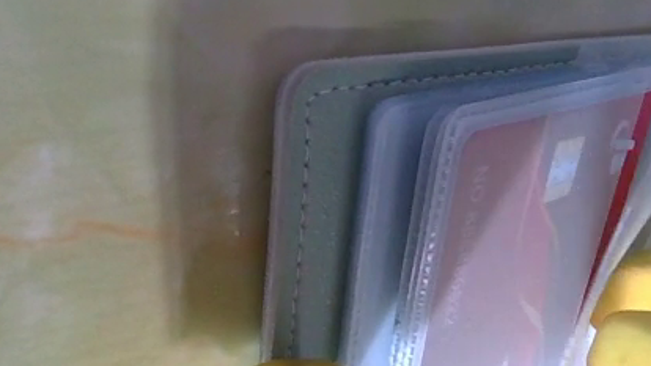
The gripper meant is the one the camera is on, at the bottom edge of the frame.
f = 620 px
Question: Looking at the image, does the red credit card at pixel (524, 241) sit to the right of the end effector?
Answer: yes

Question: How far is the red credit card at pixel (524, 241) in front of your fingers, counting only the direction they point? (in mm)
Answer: approx. 16mm

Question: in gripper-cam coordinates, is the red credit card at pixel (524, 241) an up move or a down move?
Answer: up

